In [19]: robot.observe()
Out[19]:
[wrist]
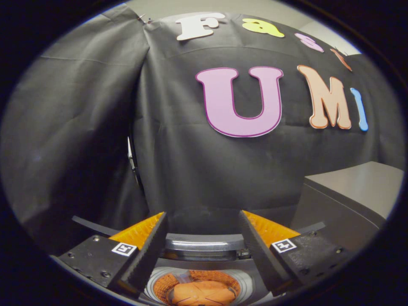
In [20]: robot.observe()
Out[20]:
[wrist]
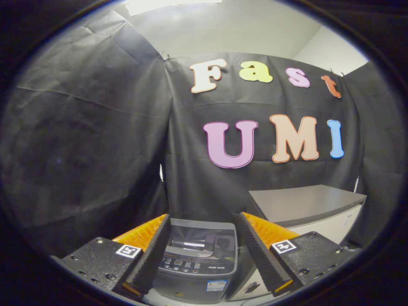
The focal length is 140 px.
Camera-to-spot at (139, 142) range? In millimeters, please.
534 mm.

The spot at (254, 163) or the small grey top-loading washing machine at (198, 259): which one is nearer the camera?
The small grey top-loading washing machine at (198, 259).

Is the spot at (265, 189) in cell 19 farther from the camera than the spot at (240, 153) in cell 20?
No.

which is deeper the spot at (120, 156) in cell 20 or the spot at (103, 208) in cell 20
The spot at (120, 156) in cell 20.

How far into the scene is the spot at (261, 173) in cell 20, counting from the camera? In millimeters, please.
600 mm.

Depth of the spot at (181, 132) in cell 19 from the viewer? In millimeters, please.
344 mm.

